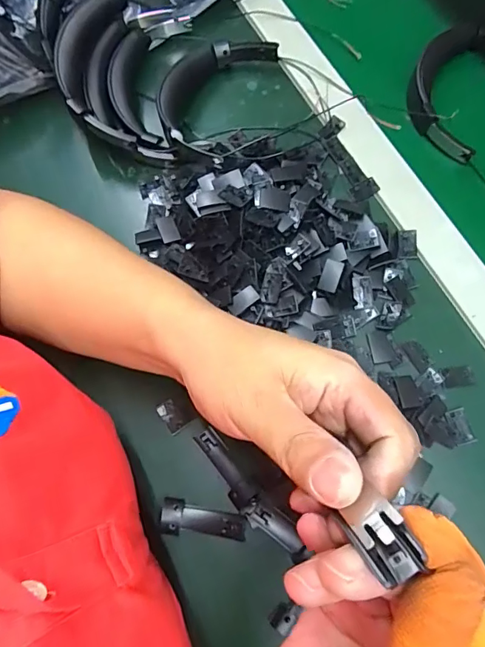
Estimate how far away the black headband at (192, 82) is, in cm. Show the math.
Edge pixels: (258, 41), (183, 159)
Actual size ≈ 12.7 cm
Size in the image = √((258 − 183)² + (159 − 41)²) = 140 px
Focal length ≈ 460 px
Distance from the camera = focal length × actual size ÷ size in the image = 460 × 12.7 ÷ 140 = 41.7 cm
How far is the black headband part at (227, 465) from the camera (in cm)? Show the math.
Edge pixels: (199, 434), (249, 505)
Actual size ≈ 6.4 cm
Size in the image = √((249 − 199)² + (505 − 434)²) = 87 px
Distance from the camera = focal length × actual size ÷ size in the image = 460 × 6.4 ÷ 87 = 33.8 cm
